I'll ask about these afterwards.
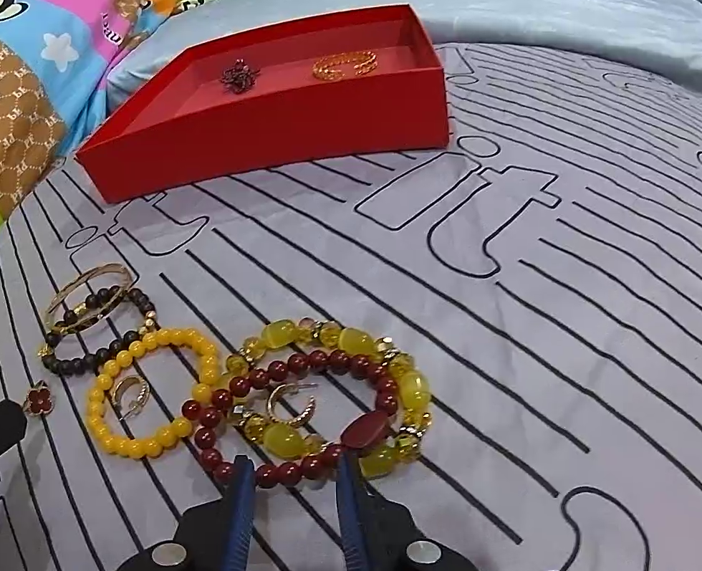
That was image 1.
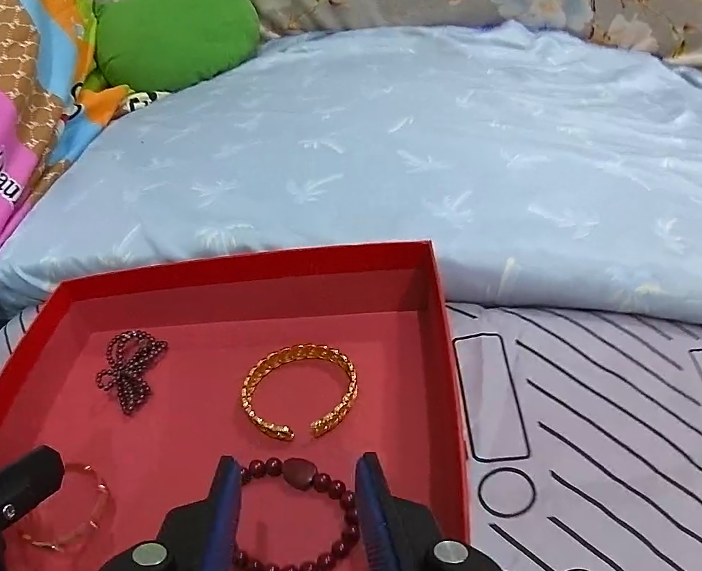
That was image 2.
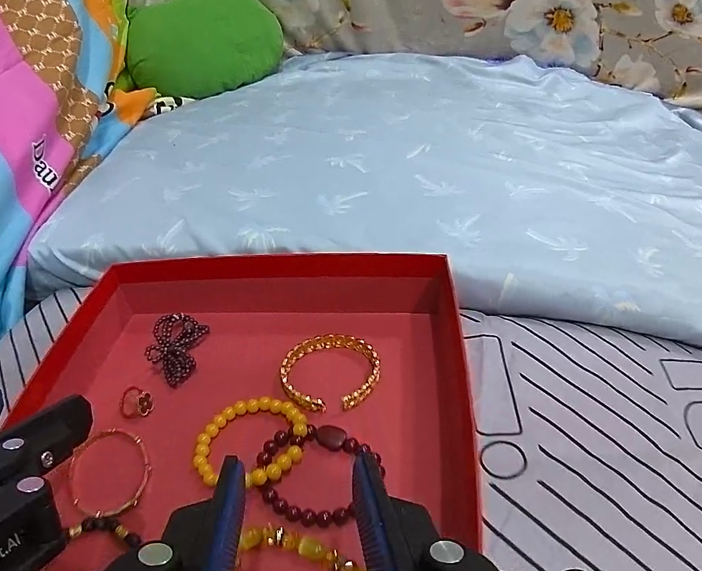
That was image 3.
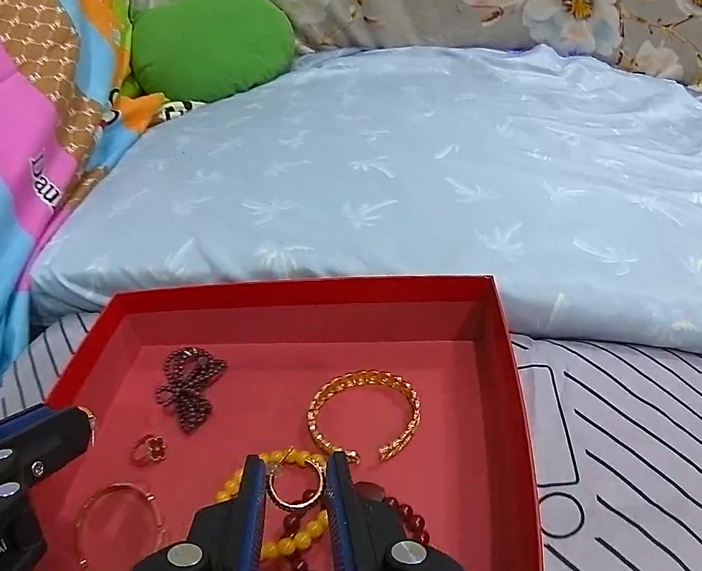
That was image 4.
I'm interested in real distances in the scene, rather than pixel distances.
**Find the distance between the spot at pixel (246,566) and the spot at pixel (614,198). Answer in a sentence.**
I get 0.392 m.

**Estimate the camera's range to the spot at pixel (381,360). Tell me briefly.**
0.257 m.

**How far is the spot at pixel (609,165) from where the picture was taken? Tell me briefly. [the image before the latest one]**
0.461 m or so.

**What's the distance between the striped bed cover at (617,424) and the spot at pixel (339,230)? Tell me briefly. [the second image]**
Roughly 0.195 m.

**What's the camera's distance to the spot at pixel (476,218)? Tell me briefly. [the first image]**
Around 0.204 m.

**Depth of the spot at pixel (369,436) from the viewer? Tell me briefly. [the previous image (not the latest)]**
0.226 m.

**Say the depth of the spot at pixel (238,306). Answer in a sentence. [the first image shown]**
It's 0.191 m away.

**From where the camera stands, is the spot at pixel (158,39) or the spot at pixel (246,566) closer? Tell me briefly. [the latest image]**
the spot at pixel (246,566)

